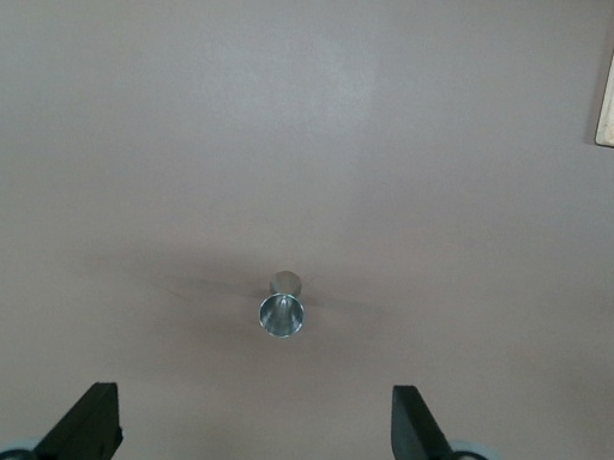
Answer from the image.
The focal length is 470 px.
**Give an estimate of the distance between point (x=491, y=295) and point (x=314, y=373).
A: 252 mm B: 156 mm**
A: 252 mm

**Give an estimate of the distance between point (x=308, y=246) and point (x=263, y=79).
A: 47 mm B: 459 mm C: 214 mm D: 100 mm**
C: 214 mm

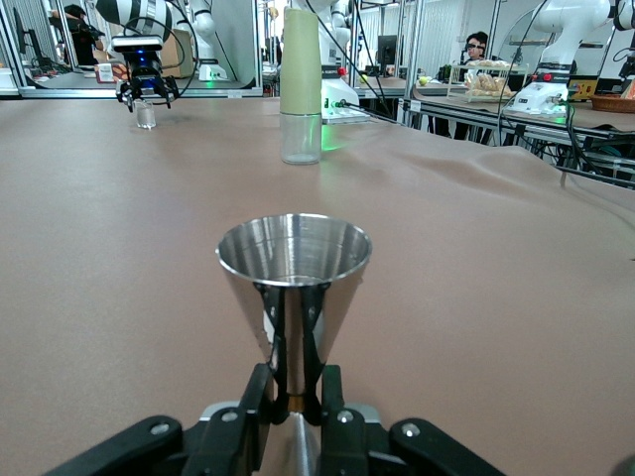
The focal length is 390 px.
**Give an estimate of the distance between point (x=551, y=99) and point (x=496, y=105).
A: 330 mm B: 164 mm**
A: 330 mm

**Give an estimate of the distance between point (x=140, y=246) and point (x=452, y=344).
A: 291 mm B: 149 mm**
A: 291 mm

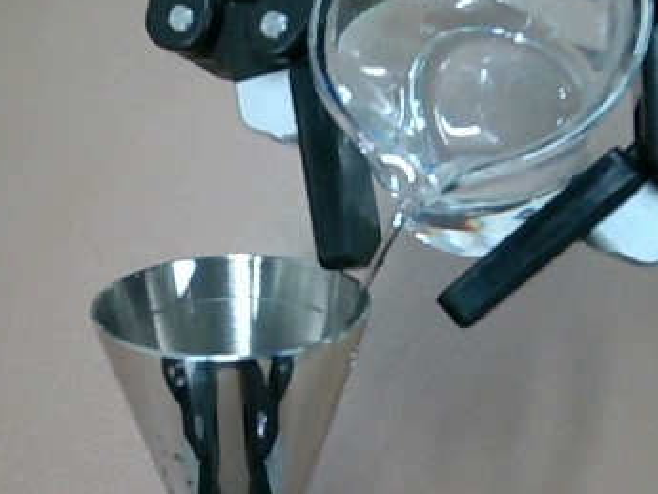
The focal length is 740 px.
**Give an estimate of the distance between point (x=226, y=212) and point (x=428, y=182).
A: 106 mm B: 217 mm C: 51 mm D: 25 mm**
B: 217 mm

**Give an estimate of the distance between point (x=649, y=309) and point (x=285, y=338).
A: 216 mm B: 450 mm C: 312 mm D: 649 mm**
C: 312 mm

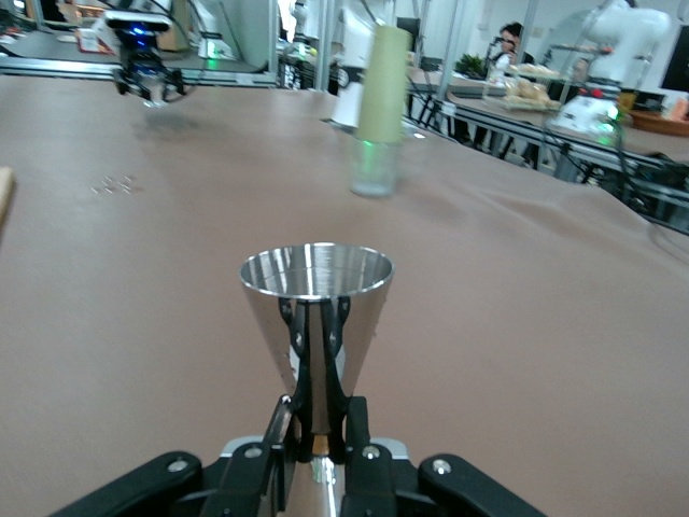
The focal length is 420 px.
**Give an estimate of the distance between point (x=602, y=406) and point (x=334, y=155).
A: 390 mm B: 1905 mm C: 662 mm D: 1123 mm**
C: 662 mm

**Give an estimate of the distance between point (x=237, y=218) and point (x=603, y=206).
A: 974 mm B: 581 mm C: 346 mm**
B: 581 mm

